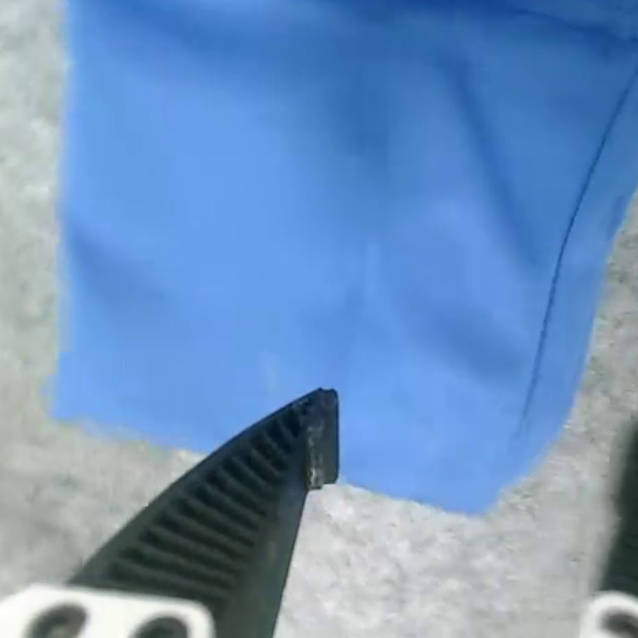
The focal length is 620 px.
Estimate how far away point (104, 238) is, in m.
0.185
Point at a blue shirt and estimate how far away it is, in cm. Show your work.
Position in the image: (342, 211)
Edge pixels: (60, 233), (609, 245)
Apparent span = √((609 - 60)² + (245 - 233)²) = 549 px
Real span ≈ 16.2 cm
Depth = focal length × real span / apparent span = 620 × 16.2 / 549 = 18.3 cm
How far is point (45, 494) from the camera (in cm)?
22.1
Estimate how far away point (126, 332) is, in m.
0.196
